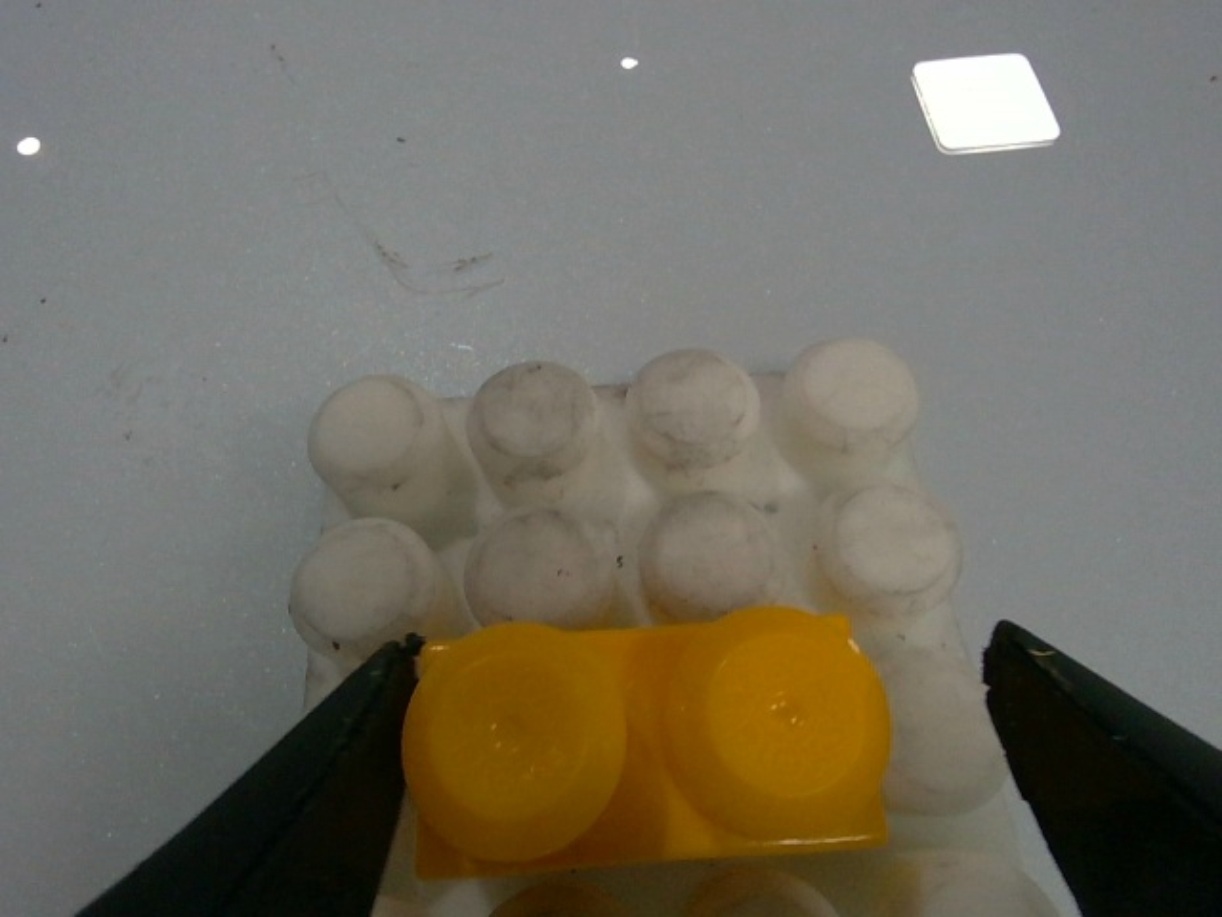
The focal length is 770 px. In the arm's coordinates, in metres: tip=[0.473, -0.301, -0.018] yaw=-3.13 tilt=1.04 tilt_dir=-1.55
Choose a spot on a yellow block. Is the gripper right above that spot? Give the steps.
Yellow block: at (650, 734)
Where the gripper would land: (677, 630)
Offset right in the picture ~ -0.004 m
Offset up in the picture ~ -0.014 m
Picture right, in the arm's axes = (cos(yaw), sin(yaw)) = (cos(-3.13), sin(-3.13)) = (-1.000, -0.012)
Picture up, in the arm's axes = (-sin(yaw), cos(yaw)) = (0.012, -1.000)
Move = offset right * picture right + offset up * picture up = -0.004 * (-1.000, -0.012) + (-0.014) * (0.012, -1.000) = (0.004, 0.014) m
Goal = tip + move = (0.473, -0.301) + (0.004, 0.014) = (0.477, -0.287) m
Length of the move = sqrt(0.004**2 + 0.014**2) = 0.015 m
Lined up (within 0.02 m)? 0.015 < 0.02, so yes
